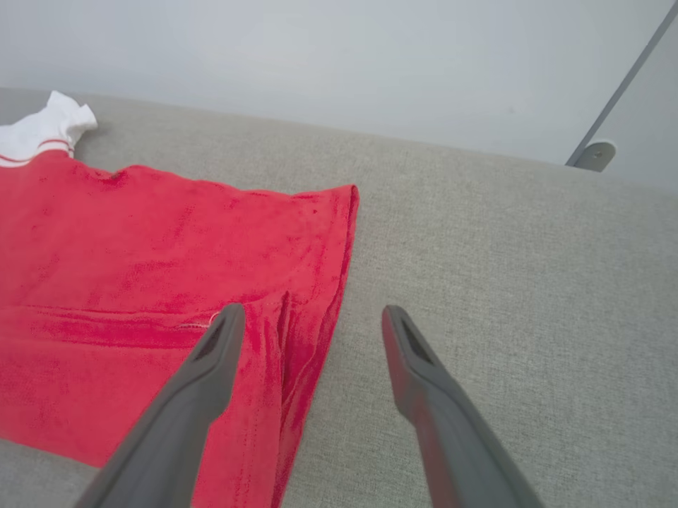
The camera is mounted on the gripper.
For this image, determine the depth of the surface at (276, 427). In inches, please. Number only.

6.8

Give me the range from the camera to the surface at (313, 135). In inches, please. Number only.

14.0

how far is the surface at (313, 135) from the surface at (276, 427) in real life
In inches, please. Number only.

10.9

What's the z-distance of the surface at (429, 68) from the camera, in inches? Number only.

17.7

Find the distance between the surface at (667, 152) and the camera. In inches, please. Number only.

20.4

